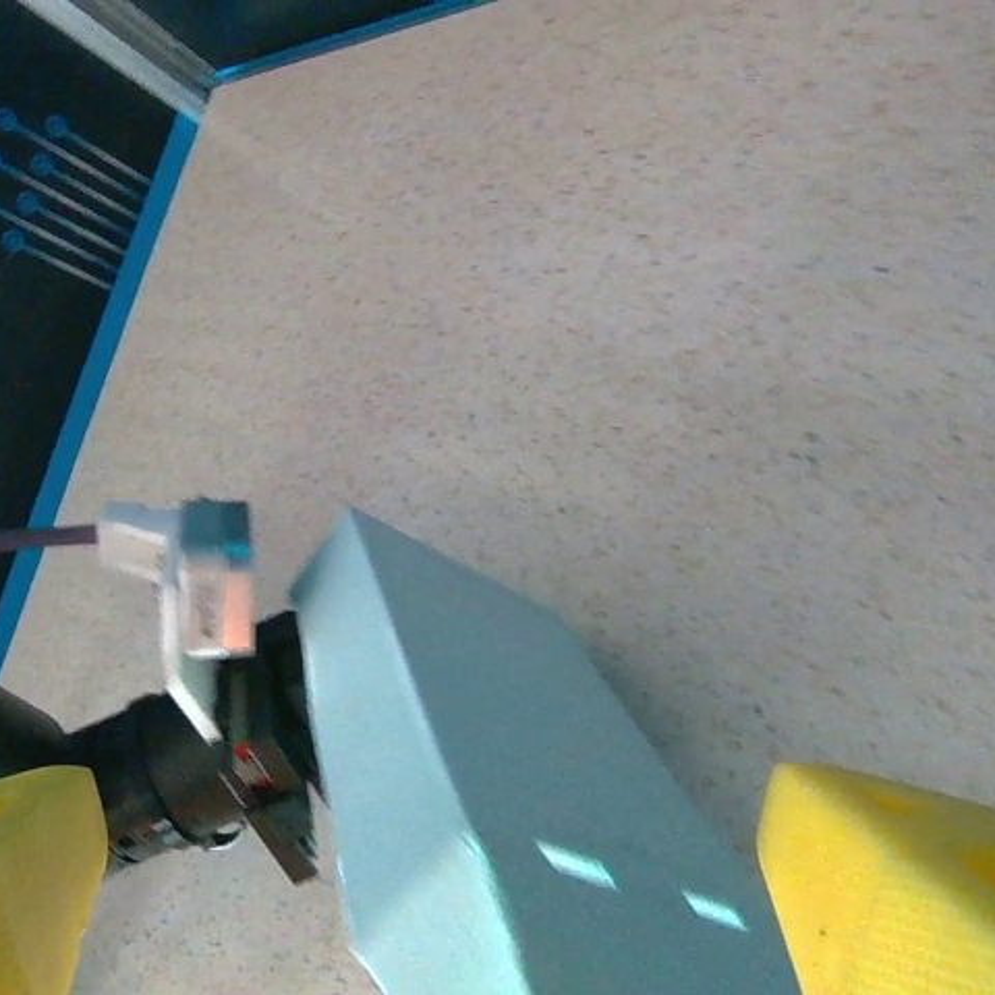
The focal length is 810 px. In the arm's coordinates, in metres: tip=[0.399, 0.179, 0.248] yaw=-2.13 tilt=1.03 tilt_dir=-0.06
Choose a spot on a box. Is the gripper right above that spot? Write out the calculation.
Box: pixel (498, 768)
Where the gripper would land: (880, 824)
Error right in the image ≈ -0.045 m
Error up in the image ≈ 0.012 m
Image right, in the arm's axes = (cos(yaw), sin(yaw)) = (cos(-2.13), sin(-2.13)) = (-0.531, -0.848)
Image up, in the arm's axes = (-sin(yaw), cos(yaw)) = (0.848, -0.531)
Move = error right × image right + error up × image up = -0.045 × (-0.531, -0.848) + 0.012 × (0.848, -0.531) = (0.034, 0.032) m
New position = tip + move = (0.399, 0.179) + (0.034, 0.032) = (0.433, 0.211) m
Length of the move = √(0.034² + 0.032²) = 0.047 m
Lined up (within 0.02 m)? 0.047 ≥ 0.02, so no
